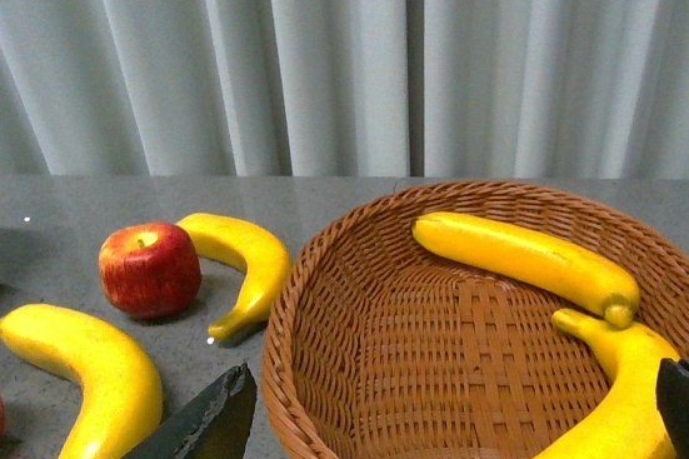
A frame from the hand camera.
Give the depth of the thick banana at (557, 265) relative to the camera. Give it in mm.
About 354 mm from the camera.
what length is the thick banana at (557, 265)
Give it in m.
Somewhere around 0.174 m.
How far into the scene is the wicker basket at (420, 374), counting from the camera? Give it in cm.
About 31.3 cm from the camera.
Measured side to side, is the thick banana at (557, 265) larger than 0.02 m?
yep
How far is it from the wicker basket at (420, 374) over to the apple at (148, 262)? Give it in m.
The distance is about 0.209 m.
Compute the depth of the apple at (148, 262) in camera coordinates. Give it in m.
Around 0.353 m.
